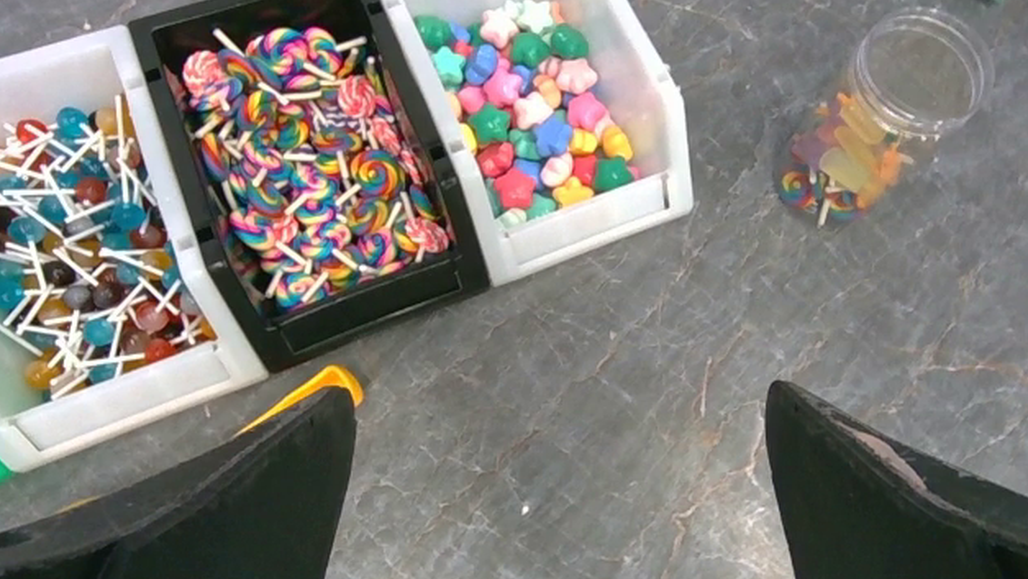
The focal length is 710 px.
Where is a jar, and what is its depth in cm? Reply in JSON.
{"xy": [905, 95], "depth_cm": 32.7}
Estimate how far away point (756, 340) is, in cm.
40.6
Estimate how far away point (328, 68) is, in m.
0.39
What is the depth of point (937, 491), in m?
0.09
